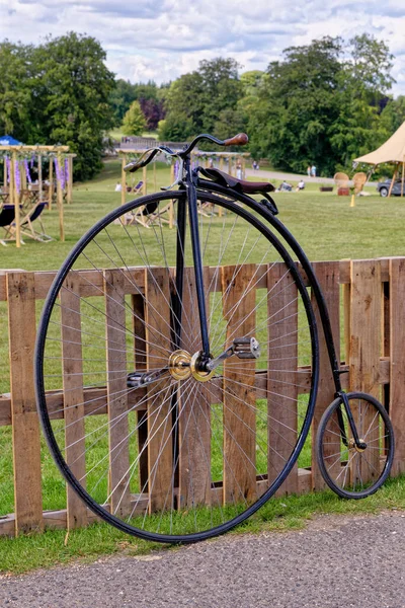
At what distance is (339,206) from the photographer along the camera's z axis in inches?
1399

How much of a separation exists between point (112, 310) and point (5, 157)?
15.6 m

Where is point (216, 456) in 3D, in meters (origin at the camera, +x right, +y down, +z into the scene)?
(0.08, 0.92, 5.29)

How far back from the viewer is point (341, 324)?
9.74 metres

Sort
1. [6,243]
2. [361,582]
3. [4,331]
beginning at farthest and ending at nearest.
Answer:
[6,243]
[4,331]
[361,582]

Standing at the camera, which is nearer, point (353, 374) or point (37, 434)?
point (37, 434)

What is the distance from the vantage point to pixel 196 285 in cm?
381

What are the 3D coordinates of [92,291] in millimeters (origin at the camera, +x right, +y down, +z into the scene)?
(-481, -55, 3850)

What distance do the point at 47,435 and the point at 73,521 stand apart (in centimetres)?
72

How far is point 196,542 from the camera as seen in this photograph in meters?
3.83

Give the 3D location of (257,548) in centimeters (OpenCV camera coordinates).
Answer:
(24, 105, 376)

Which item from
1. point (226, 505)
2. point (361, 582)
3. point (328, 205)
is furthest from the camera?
point (328, 205)

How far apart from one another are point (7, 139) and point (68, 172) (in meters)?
6.47

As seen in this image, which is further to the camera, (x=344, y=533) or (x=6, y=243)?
(x=6, y=243)

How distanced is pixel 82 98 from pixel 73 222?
50.9 m

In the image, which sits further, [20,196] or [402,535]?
[20,196]

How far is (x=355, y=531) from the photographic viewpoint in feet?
13.0

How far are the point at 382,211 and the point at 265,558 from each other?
29396 mm

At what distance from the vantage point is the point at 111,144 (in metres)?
79.9

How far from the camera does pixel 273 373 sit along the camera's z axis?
14.1 feet

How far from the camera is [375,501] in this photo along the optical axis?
14.2ft

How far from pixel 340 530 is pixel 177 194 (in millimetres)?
1671

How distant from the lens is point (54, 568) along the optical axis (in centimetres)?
353
